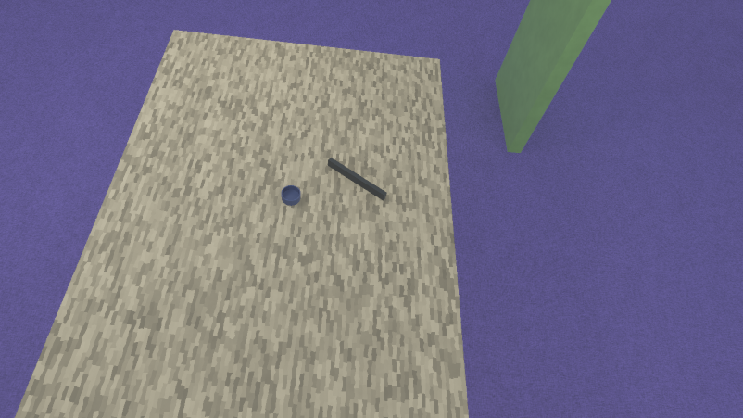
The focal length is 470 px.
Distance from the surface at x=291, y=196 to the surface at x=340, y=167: 146mm
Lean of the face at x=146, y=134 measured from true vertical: 90 deg
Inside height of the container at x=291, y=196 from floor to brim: 14mm
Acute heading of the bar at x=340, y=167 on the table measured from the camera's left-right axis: 35 deg
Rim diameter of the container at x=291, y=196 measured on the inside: 43mm
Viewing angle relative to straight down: 35 deg
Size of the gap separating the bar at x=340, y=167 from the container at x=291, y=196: 115mm
